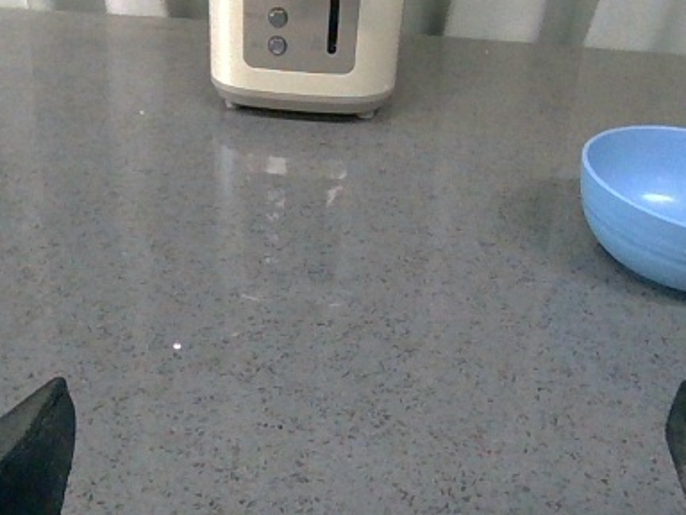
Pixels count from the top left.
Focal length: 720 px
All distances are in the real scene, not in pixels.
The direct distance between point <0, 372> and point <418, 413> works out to 185 mm.
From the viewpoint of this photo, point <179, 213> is 437 mm away.
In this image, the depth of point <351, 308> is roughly 367 mm.
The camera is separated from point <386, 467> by 282 mm.
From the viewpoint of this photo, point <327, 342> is 344 mm away.
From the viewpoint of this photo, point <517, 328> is 363 mm away.
